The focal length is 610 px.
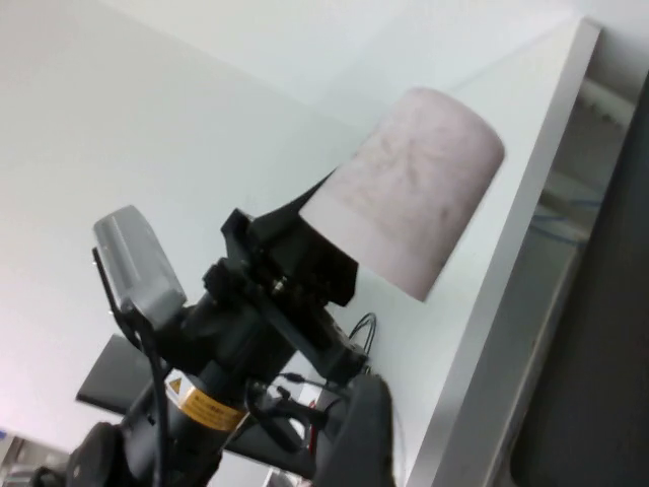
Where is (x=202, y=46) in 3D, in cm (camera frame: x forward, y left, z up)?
(145.5, 26.9, 48.4)

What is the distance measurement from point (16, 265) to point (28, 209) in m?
0.119

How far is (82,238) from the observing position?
51.96 inches

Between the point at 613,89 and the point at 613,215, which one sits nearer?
the point at 613,215

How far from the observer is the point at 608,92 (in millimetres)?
906

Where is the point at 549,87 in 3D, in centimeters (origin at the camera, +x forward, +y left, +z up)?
(84.6, -31.8, 22.4)

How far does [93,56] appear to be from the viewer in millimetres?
1350

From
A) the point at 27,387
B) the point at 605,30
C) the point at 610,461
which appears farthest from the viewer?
the point at 27,387

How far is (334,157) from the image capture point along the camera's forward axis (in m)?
1.488

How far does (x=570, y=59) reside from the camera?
828mm

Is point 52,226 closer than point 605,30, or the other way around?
point 605,30

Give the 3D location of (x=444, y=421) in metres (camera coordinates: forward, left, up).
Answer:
(0.823, -0.171, -0.228)

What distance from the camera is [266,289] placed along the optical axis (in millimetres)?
348

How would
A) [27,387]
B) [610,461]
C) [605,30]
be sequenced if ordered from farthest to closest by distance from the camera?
[27,387]
[605,30]
[610,461]

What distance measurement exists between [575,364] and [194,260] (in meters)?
0.926

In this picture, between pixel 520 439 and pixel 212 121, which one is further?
pixel 212 121

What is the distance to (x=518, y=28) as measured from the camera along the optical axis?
92.5cm

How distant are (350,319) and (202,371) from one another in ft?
3.040

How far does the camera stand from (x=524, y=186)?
82.8 centimetres

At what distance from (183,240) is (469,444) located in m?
0.735

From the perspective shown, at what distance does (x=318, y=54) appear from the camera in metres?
1.277

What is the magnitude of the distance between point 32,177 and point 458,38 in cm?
89.9

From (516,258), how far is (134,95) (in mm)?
929
